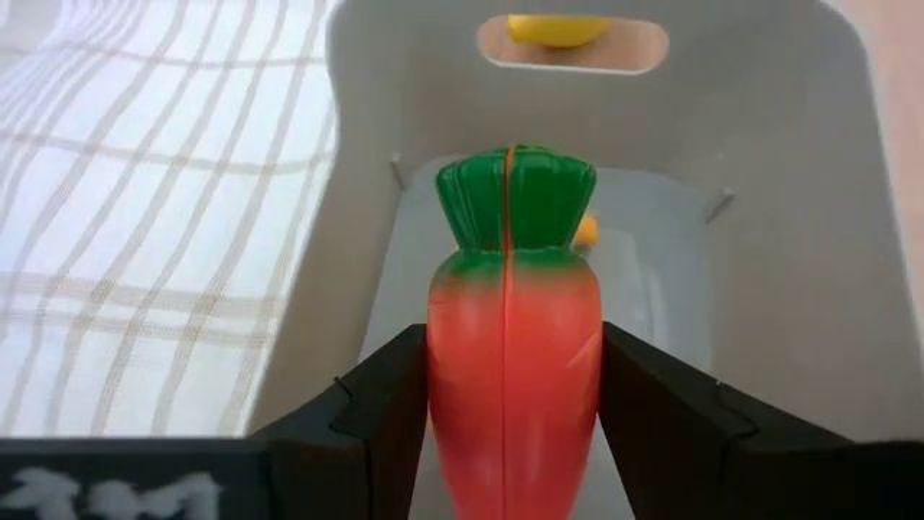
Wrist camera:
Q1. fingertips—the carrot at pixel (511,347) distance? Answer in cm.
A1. 1.6

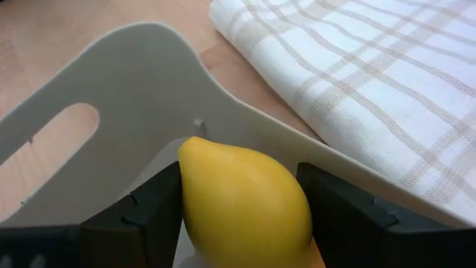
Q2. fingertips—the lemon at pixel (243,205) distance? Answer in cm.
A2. 3.3

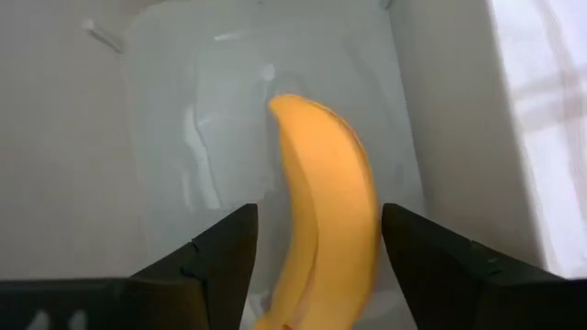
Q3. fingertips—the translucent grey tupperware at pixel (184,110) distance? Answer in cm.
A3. 7.4

